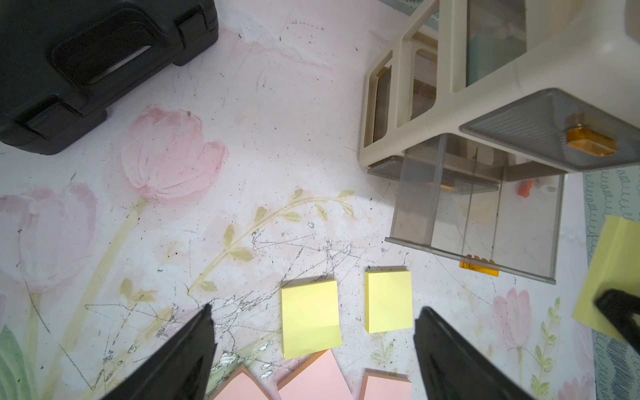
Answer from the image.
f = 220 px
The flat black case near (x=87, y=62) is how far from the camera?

8.9 in

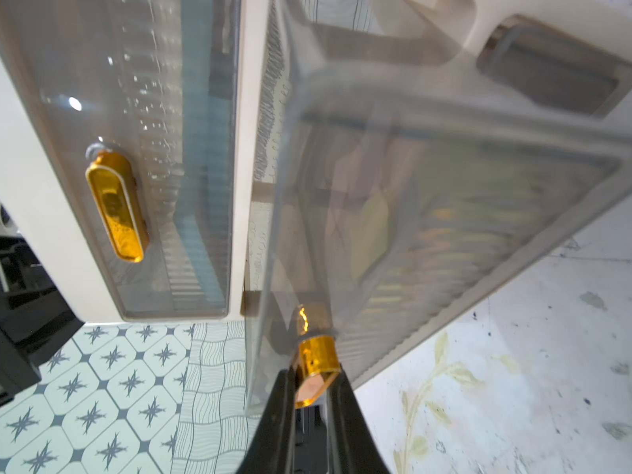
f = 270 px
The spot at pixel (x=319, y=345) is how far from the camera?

3.6 in

